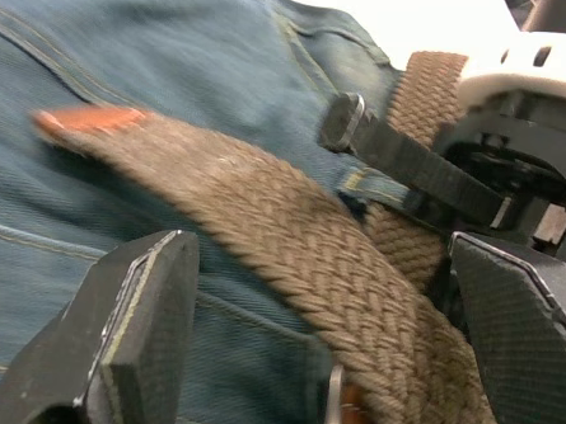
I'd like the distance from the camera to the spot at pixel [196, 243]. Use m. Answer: The camera is 0.09 m from the spot at pixel [196, 243].
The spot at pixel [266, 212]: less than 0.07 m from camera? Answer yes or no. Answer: no
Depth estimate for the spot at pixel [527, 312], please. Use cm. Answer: Roughly 7 cm.
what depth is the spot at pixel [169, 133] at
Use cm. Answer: 17 cm or so.
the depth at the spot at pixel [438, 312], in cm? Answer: 12 cm or so.
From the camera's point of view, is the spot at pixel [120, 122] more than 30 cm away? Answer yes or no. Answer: no
